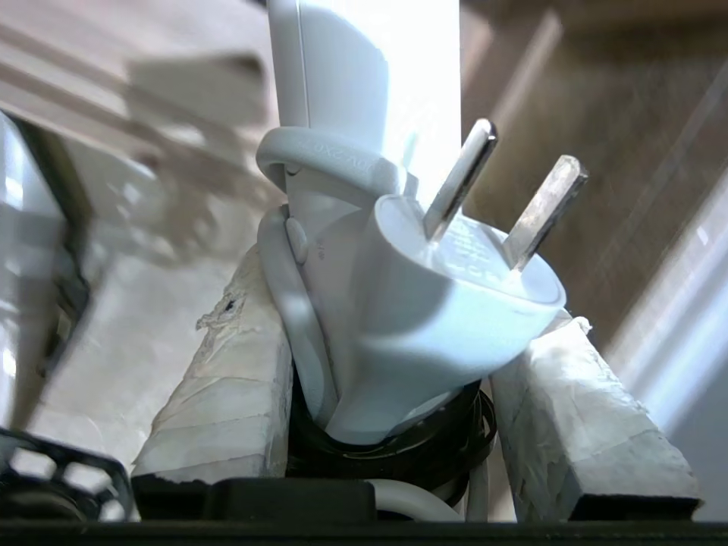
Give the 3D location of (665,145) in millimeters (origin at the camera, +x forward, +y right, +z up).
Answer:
(500, 302, 128)

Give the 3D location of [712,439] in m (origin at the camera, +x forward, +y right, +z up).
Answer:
(0.476, 0.333, -0.159)

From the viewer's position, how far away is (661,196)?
1.575 ft

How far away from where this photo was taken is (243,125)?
585 mm

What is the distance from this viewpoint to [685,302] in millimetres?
461

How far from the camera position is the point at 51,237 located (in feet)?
2.018

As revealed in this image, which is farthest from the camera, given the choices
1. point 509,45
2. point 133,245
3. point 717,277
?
point 133,245

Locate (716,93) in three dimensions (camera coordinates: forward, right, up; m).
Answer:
(0.472, 0.333, 0.170)

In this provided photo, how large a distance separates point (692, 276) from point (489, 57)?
0.363 meters

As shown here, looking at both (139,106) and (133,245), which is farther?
(133,245)

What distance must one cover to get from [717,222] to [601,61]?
0.961ft

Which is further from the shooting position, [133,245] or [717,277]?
[133,245]

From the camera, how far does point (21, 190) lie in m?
0.575

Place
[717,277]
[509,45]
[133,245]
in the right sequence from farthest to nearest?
[133,245] > [509,45] > [717,277]

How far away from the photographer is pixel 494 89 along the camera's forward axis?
608 mm

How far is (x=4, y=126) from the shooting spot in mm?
553

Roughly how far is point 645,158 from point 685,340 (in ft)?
0.617

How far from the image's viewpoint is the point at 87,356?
929 mm

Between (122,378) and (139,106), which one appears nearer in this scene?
(139,106)

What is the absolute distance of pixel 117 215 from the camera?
2.812 feet

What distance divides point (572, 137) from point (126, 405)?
953 millimetres

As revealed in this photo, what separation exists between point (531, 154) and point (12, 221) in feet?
2.213

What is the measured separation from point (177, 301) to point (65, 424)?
13.78 inches
